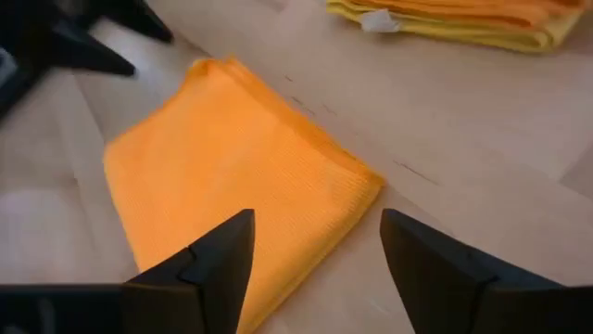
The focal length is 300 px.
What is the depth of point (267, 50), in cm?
25.9
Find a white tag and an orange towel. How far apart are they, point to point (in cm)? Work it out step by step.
White tag: pixel (377, 22), depth ≈ 19.5 cm
Orange towel: pixel (225, 153), depth ≈ 21.0 cm
Difference in the image plane ≈ 13.3 cm
Depth difference = 21.0 − 19.5 = 1.5 cm
Distance = √(difference in the image plane² + depth difference²) = √(13.3² + 1.5²) = 13.4 cm
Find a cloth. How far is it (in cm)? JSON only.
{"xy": [538, 40], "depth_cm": 15.1}
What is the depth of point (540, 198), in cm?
13.3
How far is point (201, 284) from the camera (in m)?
0.06
